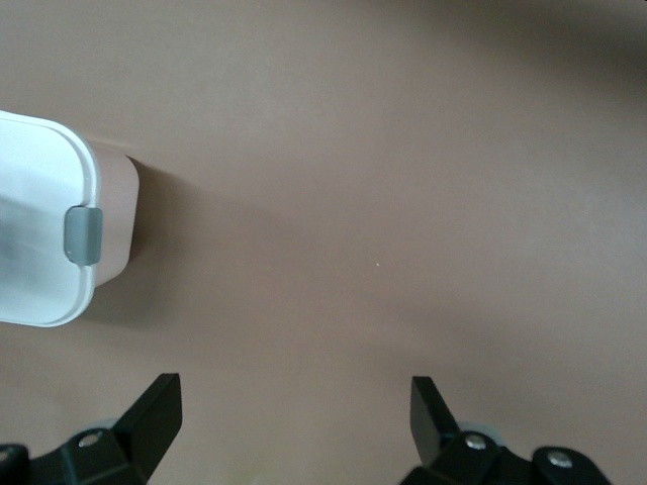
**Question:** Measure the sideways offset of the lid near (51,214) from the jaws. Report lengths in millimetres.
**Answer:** 291 millimetres left

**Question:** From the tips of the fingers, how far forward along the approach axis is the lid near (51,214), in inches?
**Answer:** 11 inches

